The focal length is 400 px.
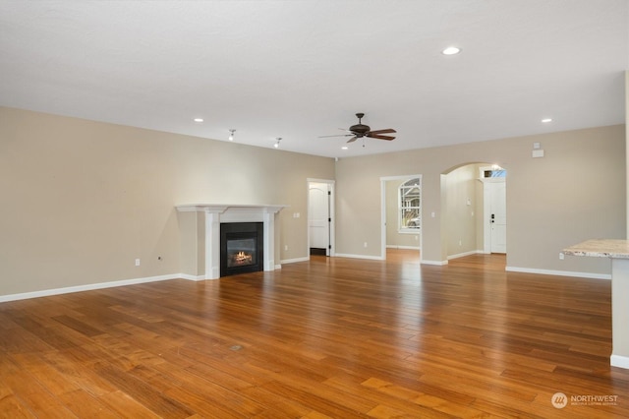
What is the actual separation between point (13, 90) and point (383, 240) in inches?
307

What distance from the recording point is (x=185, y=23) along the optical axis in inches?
122

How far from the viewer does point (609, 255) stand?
9.11 feet

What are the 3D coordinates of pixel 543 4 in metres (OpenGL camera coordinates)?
(1.64, 1.46, -2.85)

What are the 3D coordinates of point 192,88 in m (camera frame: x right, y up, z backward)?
(-1.45, 1.43, -4.71)

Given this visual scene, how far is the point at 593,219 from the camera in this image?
23.2 feet

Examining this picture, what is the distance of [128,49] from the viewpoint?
11.8ft

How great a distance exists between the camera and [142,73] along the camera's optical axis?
421 centimetres

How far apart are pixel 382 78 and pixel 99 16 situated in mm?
2760

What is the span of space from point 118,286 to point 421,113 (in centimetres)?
552

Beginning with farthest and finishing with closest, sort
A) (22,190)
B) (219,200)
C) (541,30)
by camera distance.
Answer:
(219,200), (22,190), (541,30)

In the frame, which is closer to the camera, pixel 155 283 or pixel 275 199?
pixel 155 283

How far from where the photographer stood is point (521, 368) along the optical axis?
302cm

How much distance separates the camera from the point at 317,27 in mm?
3180

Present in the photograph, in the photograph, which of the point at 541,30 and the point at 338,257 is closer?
the point at 541,30

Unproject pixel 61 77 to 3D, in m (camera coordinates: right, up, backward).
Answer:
(-2.75, 1.43, -4.32)

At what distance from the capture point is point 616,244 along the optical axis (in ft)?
11.2

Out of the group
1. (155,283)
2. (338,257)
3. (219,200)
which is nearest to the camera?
(155,283)

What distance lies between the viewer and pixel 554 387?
2693mm

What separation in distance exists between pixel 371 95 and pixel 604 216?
16.4 ft

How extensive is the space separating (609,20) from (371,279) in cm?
498

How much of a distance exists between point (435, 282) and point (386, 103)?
124 inches

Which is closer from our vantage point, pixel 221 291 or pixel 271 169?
pixel 221 291
